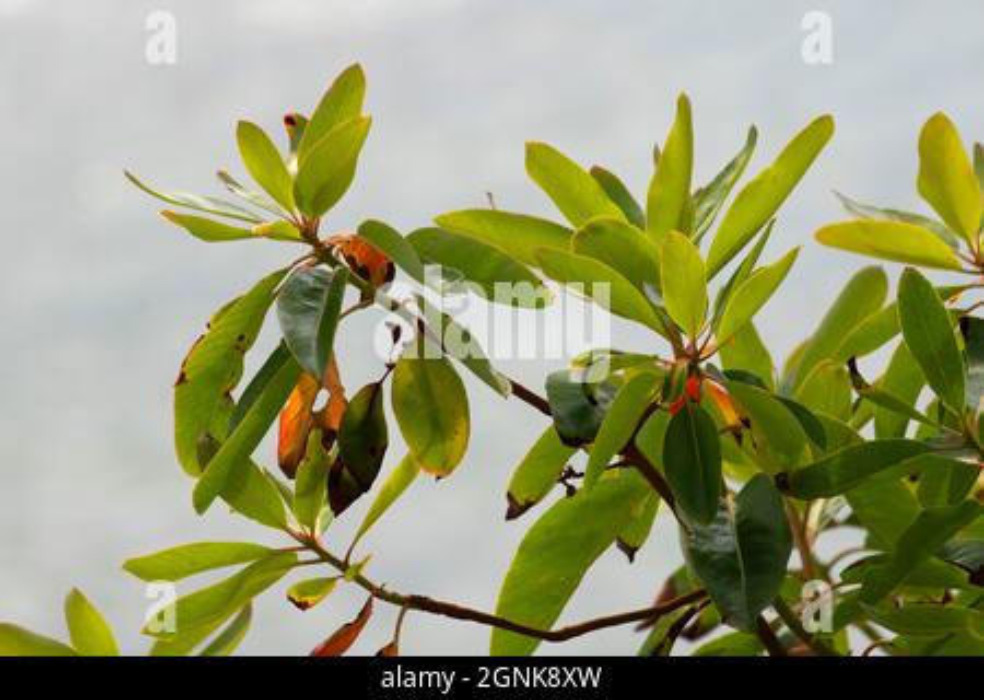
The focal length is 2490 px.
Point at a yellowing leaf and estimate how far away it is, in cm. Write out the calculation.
Position in the image: (891, 241)
Edges: (818, 230), (958, 259)
Span in the image = √((958 − 818)² + (259 − 230)²) = 143 px
Actual span ≈ 8.4 cm
Depth = focal length × actual span / span in the image = 2490 × 8.4 / 143 = 146.3 cm
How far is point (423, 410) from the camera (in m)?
1.465
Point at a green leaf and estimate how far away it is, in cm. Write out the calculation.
Position in the image: (217, 372)
Edges: (180, 462), (276, 272)
Span in the image = √((276 − 180)² + (462 − 272)²) = 213 px
Actual span ≈ 12.6 cm
Depth = focal length × actual span / span in the image = 2490 × 12.6 / 213 = 147.3 cm
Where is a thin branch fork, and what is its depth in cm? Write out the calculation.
Position in the image: (495, 617)
Edges: (294, 534), (700, 600)
Span in the image = √((700 − 294)² + (600 − 534)²) = 411 px
Actual span ≈ 24.2 cm
Depth = focal length × actual span / span in the image = 2490 × 24.2 / 411 = 146.6 cm
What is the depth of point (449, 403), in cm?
146.0
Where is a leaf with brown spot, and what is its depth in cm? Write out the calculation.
Position in the image: (364, 436)
Edges: (361, 488), (370, 383)
Span in the image = √((370 − 361)² + (488 − 383)²) = 105 px
Actual span ≈ 6.1 cm
Depth = focal length × actual span / span in the image = 2490 × 6.1 / 105 = 144.7 cm
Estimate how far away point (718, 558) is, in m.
1.393
